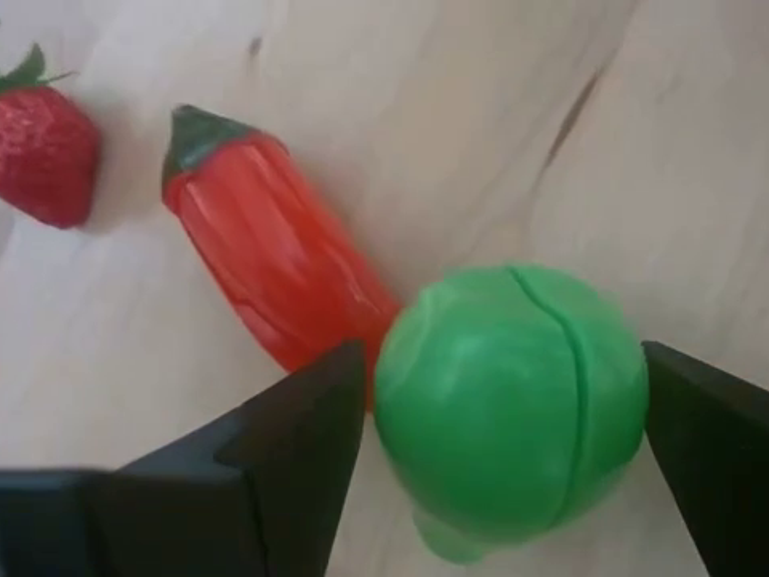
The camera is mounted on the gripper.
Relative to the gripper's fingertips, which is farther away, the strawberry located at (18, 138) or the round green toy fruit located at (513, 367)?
strawberry
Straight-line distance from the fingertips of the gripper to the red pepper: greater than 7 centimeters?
no
